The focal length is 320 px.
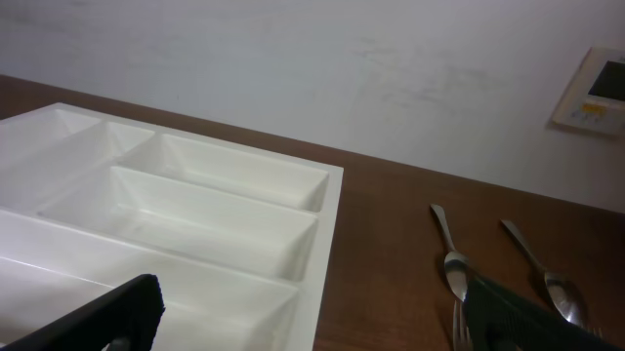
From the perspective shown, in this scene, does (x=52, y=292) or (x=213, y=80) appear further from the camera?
(x=213, y=80)

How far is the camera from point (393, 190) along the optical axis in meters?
0.514

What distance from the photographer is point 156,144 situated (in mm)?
437

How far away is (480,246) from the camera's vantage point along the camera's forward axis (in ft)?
1.393

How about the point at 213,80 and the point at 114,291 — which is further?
the point at 213,80

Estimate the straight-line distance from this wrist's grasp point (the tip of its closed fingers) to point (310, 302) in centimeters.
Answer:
15.2

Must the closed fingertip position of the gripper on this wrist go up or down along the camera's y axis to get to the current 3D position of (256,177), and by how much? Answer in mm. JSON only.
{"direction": "up", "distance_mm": 30}

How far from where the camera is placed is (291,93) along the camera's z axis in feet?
1.977

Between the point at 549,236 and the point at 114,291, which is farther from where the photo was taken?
the point at 549,236

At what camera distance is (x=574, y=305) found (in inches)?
13.49

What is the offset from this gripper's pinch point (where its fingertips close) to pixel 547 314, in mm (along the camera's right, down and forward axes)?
(51, -5, -27)

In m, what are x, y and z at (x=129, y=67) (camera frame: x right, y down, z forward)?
(-0.356, -0.211, 0.620)

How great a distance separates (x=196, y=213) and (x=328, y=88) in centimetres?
34.7

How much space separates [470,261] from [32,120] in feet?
1.969

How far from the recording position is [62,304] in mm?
253

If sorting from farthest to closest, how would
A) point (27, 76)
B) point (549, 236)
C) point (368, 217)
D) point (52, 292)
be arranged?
point (27, 76)
point (549, 236)
point (368, 217)
point (52, 292)

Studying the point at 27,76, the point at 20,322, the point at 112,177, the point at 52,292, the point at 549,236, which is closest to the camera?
the point at 20,322

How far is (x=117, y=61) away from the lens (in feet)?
2.025

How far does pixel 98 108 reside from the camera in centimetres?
59.0

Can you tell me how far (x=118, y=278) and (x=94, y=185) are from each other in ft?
0.403

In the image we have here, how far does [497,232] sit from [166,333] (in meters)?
0.445

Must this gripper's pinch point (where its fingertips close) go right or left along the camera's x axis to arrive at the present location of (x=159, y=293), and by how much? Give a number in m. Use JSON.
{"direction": "left", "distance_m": 0.045}

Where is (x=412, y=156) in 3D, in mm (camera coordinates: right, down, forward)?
(202, -35, 623)

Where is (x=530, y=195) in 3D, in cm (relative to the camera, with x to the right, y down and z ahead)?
(41.9, 4.0, 59.6)

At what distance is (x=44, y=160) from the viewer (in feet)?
1.193

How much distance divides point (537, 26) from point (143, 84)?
0.705 metres

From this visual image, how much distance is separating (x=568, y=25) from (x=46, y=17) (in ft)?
2.975
